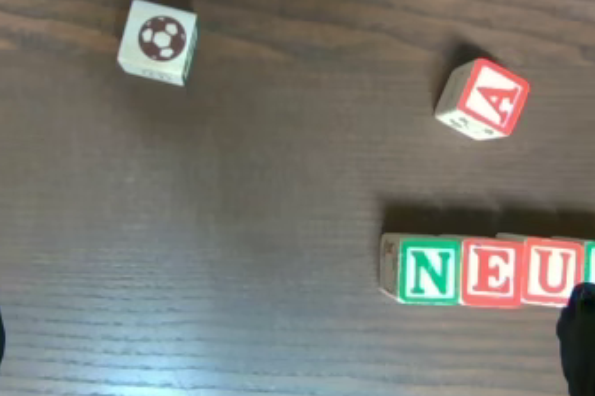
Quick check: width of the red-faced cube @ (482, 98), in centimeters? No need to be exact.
4
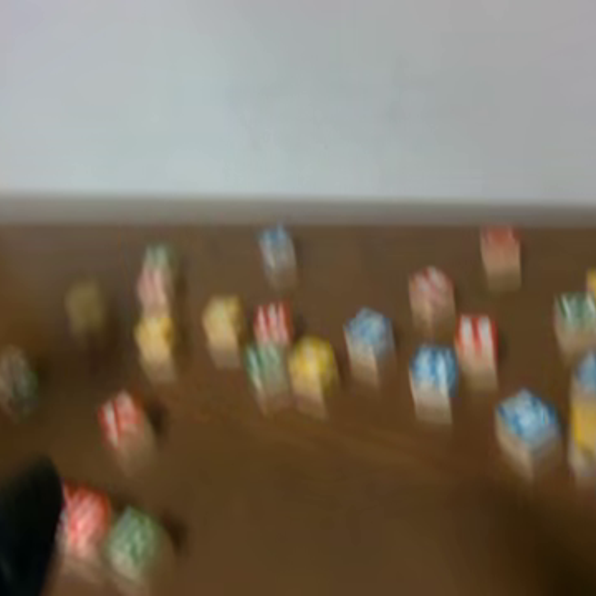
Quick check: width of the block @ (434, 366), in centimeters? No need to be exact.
3
